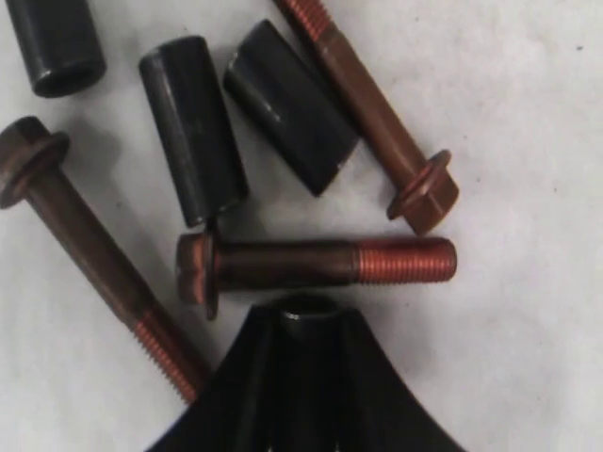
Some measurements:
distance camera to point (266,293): 11.9 cm
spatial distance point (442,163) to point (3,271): 10.7 cm
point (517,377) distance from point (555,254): 3.4 cm
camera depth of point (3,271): 11.3 cm
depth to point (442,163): 10.6 cm
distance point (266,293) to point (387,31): 7.1 cm
